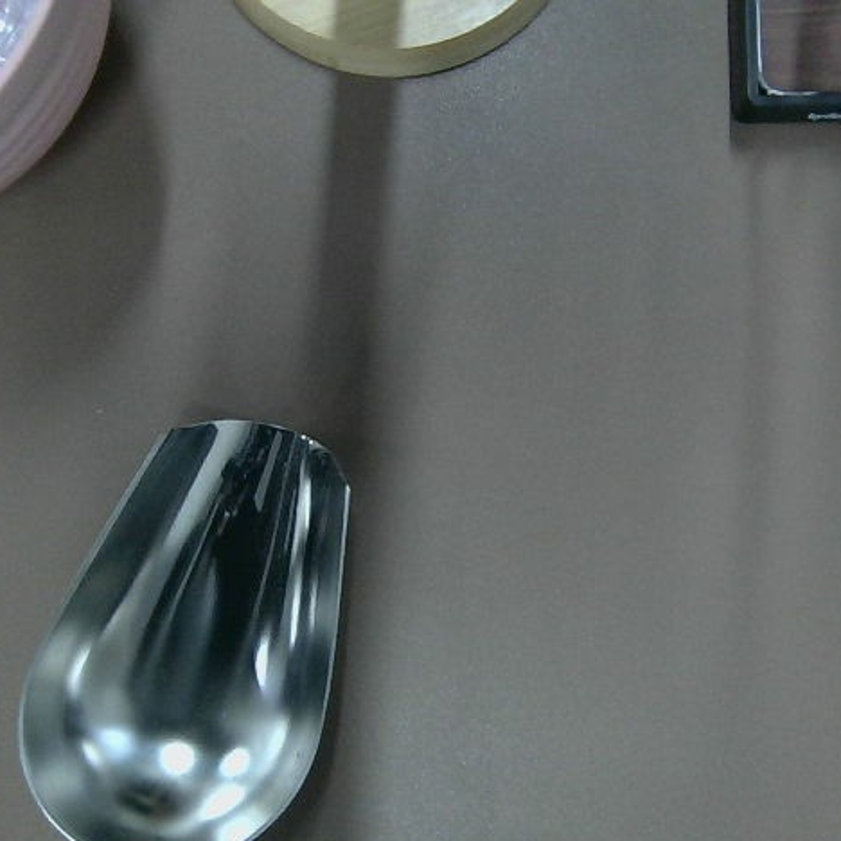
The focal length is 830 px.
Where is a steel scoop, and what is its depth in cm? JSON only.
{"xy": [185, 667], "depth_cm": 28.7}
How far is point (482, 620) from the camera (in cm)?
31.3
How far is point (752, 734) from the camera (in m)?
0.313
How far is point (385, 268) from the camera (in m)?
0.316
